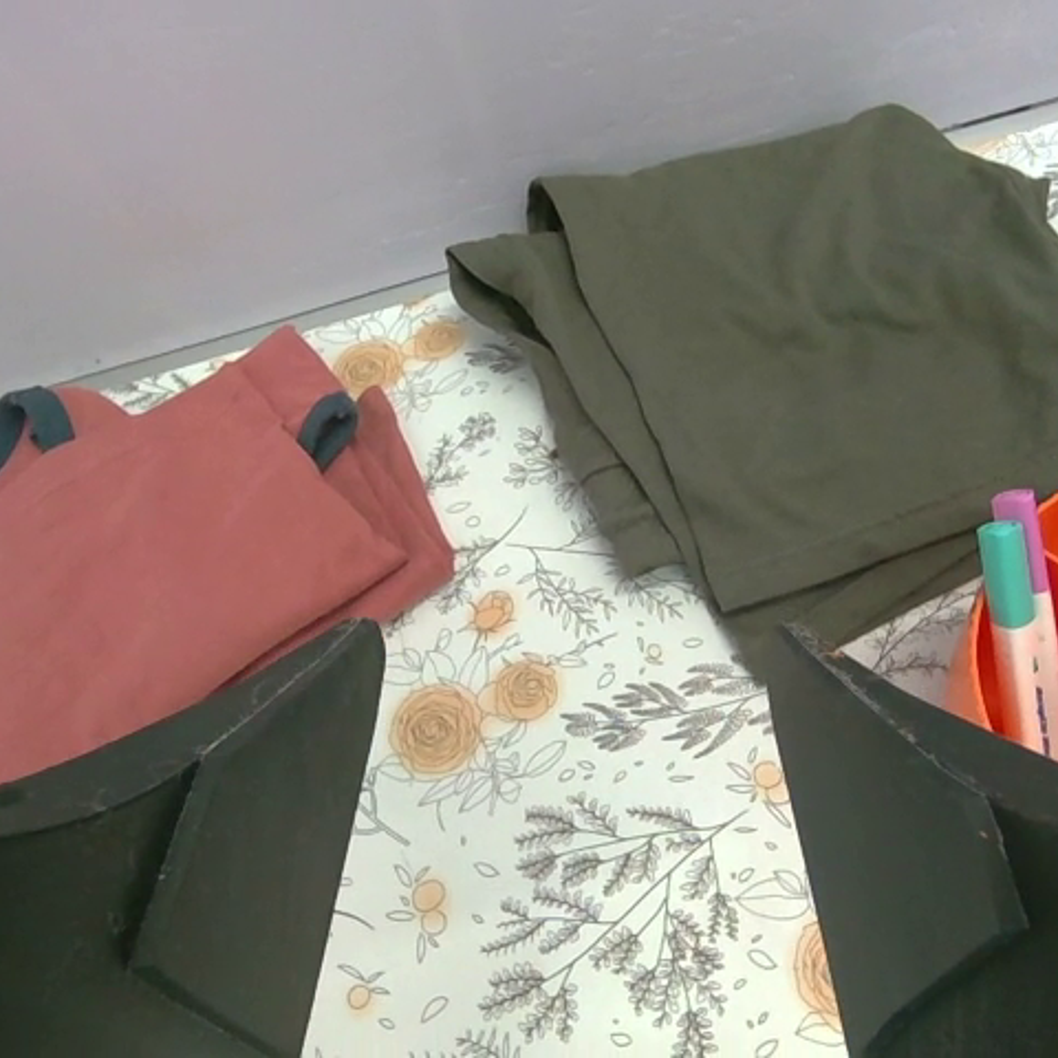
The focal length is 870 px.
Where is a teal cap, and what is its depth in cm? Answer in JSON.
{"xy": [1001, 538], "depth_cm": 25.1}
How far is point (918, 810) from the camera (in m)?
0.084
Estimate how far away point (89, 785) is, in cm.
7.8
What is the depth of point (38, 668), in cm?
36.9
